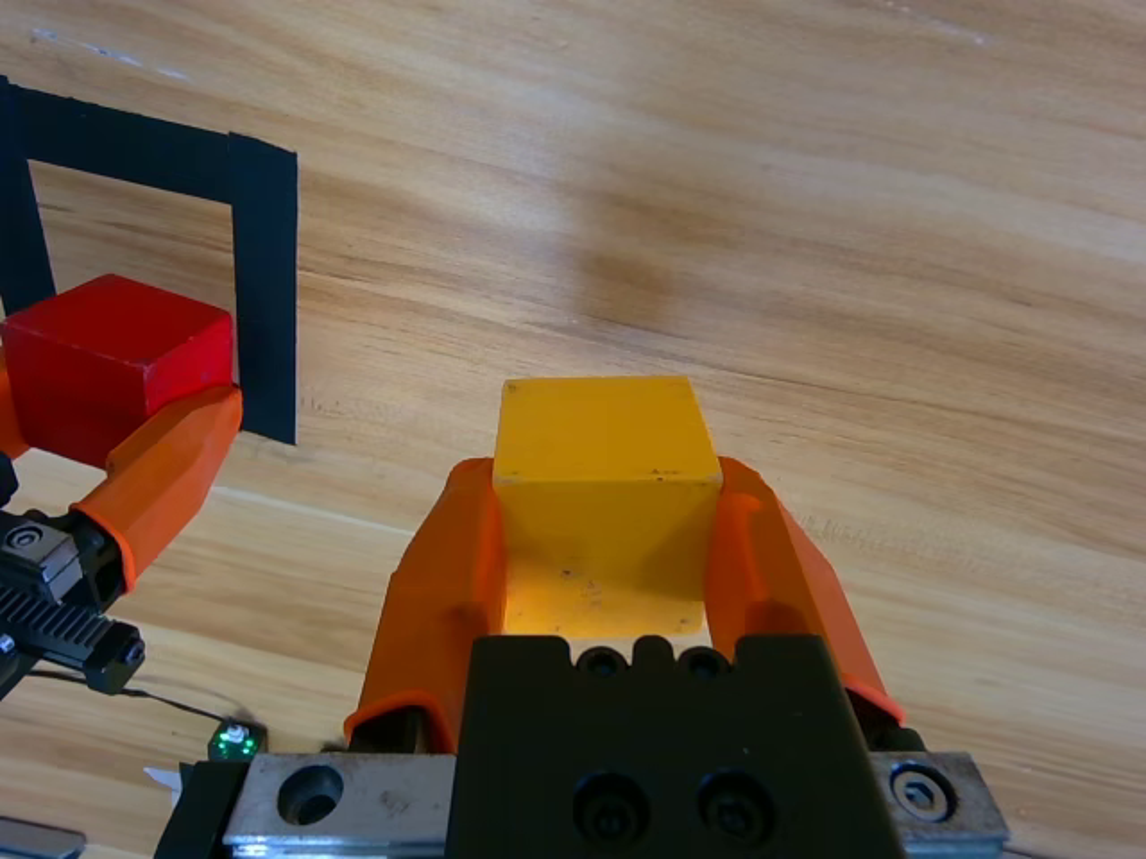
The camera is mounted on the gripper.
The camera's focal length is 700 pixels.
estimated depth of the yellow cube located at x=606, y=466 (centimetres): 13
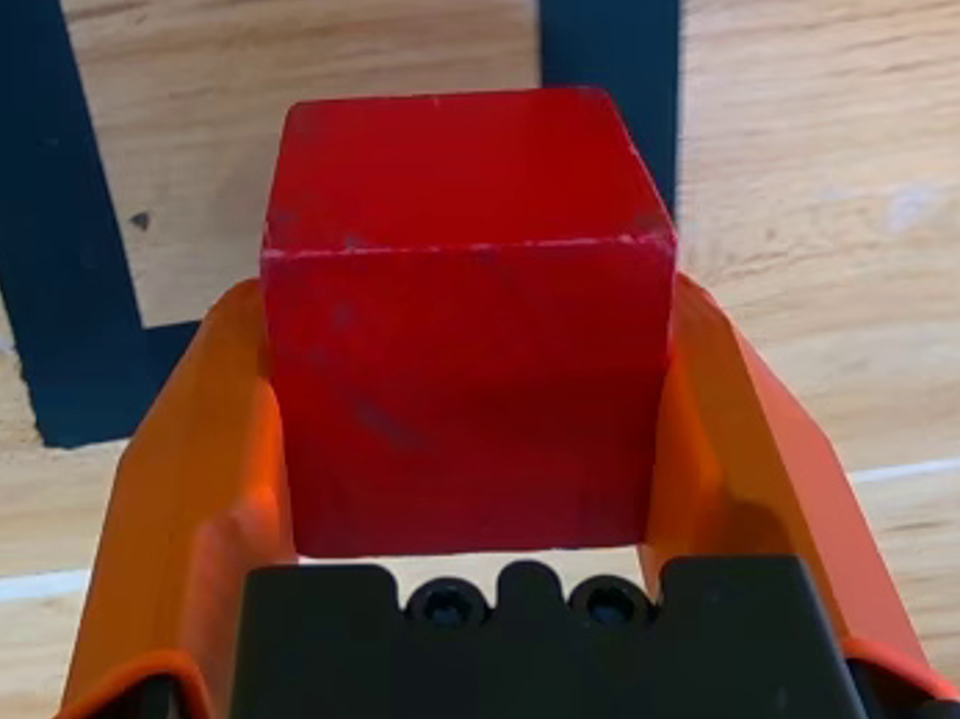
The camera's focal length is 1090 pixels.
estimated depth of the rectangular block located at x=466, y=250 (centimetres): 10
